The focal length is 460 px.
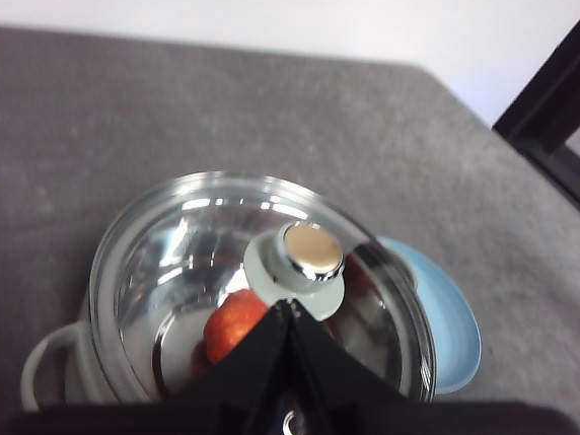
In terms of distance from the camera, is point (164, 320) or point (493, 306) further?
point (493, 306)

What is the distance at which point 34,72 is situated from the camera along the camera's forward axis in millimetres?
584

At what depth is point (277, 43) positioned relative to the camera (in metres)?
0.882

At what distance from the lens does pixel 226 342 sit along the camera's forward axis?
0.330m

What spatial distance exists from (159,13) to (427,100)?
1.924 feet

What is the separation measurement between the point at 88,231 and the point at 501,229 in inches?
24.66

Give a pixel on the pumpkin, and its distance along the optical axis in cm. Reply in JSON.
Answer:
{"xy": [231, 321], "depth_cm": 33.5}

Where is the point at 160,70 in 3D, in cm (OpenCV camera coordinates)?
(-19.4, -22.1, 69.5)

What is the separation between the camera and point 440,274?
23.17 inches

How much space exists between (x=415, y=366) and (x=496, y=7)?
1067 millimetres

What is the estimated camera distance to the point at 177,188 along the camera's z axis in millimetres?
349

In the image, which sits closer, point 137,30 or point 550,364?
point 550,364

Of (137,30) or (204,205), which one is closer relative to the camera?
(204,205)

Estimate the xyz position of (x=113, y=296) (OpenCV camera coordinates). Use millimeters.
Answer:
(-108, 48, 280)

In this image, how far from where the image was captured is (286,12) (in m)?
0.838

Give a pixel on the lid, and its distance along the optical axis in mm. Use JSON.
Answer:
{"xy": [260, 282], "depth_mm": 273}

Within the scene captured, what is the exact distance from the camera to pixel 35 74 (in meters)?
0.583

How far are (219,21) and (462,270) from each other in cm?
55.9

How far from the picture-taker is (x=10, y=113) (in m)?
0.522
